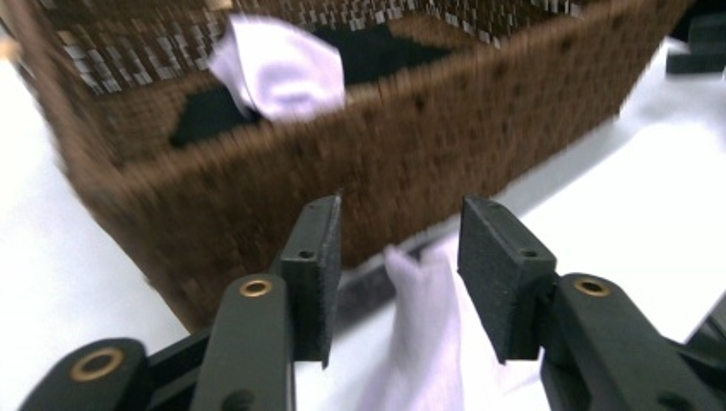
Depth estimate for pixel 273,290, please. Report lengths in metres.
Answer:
0.068 m.
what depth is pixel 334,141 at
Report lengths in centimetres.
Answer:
13.8 cm.
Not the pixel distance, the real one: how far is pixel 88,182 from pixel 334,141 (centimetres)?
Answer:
7.7 cm.
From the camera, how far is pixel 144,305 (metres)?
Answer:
0.200 m.
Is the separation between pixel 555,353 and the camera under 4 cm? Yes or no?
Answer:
No.
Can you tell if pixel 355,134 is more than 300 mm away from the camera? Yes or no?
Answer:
No.
